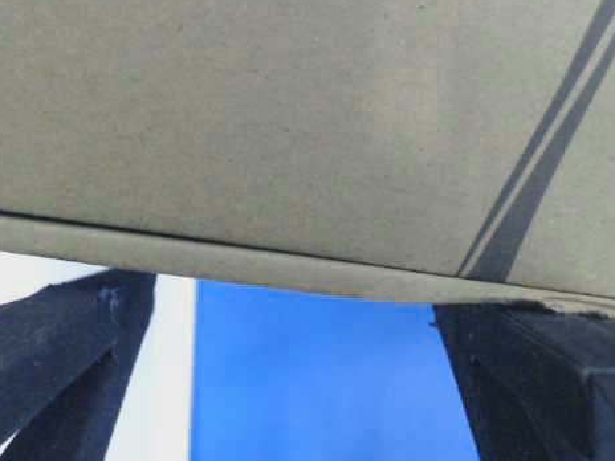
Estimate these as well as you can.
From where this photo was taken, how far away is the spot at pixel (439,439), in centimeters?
It's about 30.6 centimeters away.
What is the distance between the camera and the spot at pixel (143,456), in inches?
13.9 inches.
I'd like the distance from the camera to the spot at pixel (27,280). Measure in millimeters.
That's 332 millimeters.
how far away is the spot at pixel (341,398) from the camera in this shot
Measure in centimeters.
I'd say 32.4 centimeters.
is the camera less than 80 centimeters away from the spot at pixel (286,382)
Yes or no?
yes
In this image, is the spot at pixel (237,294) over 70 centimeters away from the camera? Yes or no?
no
